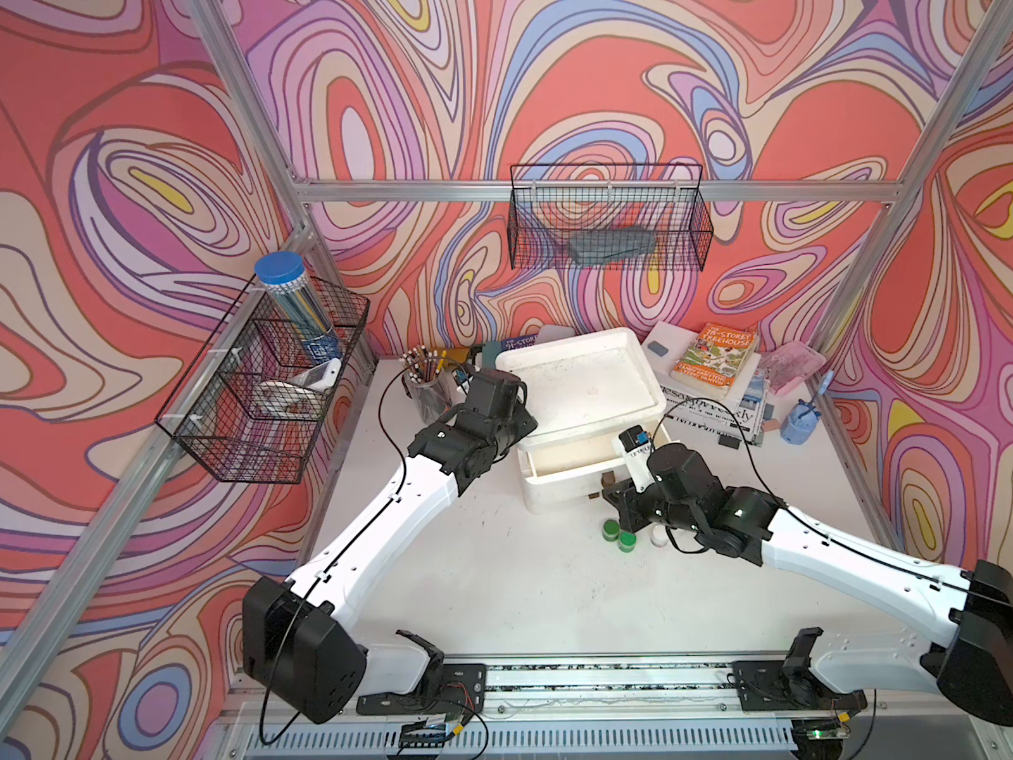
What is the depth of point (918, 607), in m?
0.432
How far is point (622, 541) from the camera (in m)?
0.881
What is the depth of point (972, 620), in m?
0.412
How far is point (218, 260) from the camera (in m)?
0.723
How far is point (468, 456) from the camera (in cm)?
53.9
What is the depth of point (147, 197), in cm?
61.1
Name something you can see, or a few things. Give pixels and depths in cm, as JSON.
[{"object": "orange cover book", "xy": [714, 359], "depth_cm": 105.0}, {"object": "dark books behind cabinet", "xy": [525, 339], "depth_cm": 119.4}, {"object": "pink plastic bag", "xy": [784, 366], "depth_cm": 119.3}, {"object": "blue lid pencil tube", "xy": [283, 275], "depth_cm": 70.0}, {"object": "white object in left basket", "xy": [301, 396], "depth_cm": 72.1}, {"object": "mesh pencil cup", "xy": [422, 366], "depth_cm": 99.7}]
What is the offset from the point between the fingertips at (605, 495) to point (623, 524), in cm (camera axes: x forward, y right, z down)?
-9.9, 1.9, 2.1
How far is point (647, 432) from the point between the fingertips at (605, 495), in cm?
16.1
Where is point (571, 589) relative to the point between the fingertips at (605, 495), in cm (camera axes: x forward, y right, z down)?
8.4, -5.7, 19.2
